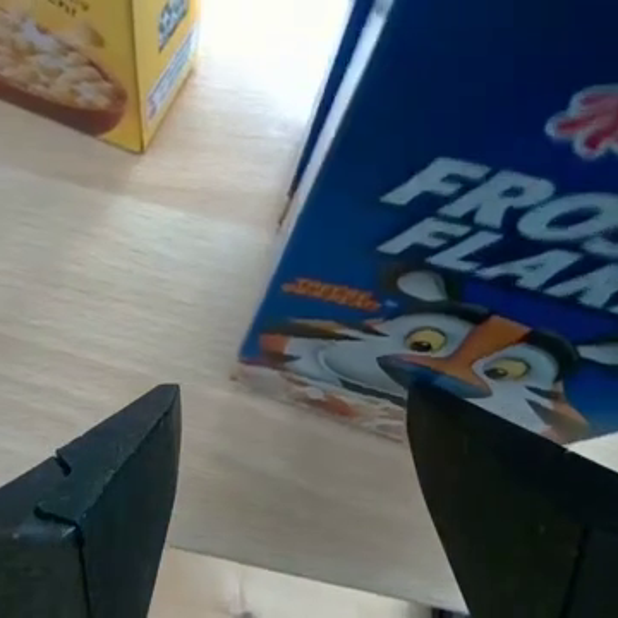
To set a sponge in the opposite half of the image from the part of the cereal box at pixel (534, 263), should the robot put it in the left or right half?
Left.
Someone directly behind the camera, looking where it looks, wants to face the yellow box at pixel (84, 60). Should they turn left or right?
Left.
